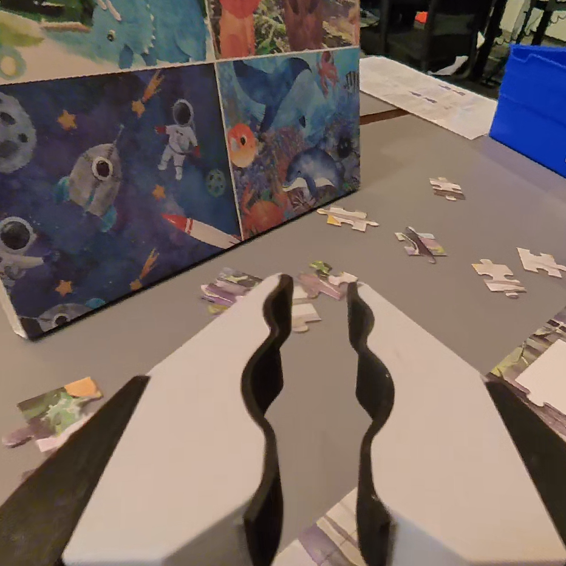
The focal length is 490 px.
**Of the spot at pixel (19, 500) and the spot at pixel (42, 430), which one is farther from the camera?**
the spot at pixel (42, 430)

**Is the spot at pixel (535, 268) at less than 190 millimeters from the camera?**
no

**The spot at pixel (286, 281) is less than 88 millimeters from camera, true?**
no

**Would the spot at pixel (119, 359) be farther from the viewpoint than the spot at pixel (22, 543)?**
yes

